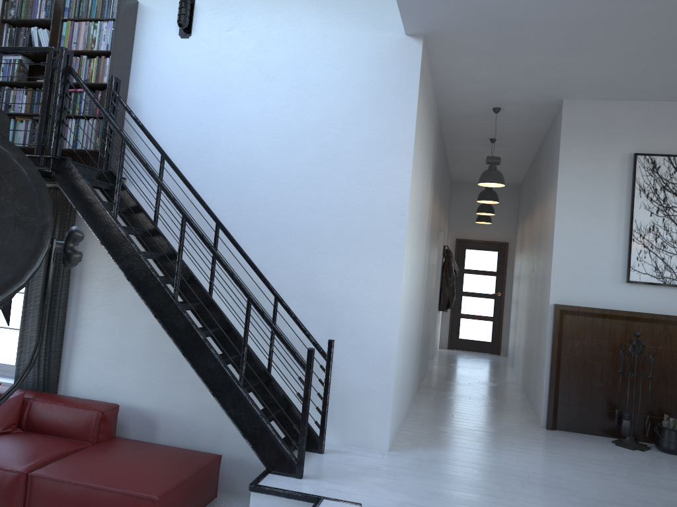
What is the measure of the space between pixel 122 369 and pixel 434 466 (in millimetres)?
2729

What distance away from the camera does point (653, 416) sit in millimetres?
5530

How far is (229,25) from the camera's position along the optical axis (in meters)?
5.12

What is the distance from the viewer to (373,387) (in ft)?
15.0

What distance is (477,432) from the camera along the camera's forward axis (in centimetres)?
533

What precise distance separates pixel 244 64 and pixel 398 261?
7.09 ft

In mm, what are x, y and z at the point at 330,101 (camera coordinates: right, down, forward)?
(-68, -1062, 4850)

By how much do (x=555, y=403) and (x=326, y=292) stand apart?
2.69 metres

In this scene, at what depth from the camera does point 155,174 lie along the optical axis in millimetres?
4184

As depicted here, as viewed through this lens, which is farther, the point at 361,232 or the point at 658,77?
the point at 658,77

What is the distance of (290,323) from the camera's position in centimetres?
476

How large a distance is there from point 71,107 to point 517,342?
23.3 feet

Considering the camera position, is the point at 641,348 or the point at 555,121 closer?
the point at 641,348

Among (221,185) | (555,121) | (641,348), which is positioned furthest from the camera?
(555,121)

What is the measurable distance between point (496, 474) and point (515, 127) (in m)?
4.42

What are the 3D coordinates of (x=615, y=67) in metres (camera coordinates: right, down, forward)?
(2.37, -1.40, 5.02)

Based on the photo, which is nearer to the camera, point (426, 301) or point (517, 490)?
point (517, 490)

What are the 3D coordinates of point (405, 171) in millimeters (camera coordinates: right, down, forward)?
(534, -468, 4661)

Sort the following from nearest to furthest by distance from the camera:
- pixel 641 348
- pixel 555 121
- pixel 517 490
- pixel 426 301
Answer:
1. pixel 517 490
2. pixel 641 348
3. pixel 555 121
4. pixel 426 301

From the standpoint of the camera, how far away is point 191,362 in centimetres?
401

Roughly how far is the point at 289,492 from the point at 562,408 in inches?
131

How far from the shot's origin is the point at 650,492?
4.14 meters

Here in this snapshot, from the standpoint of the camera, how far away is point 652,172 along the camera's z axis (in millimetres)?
5717
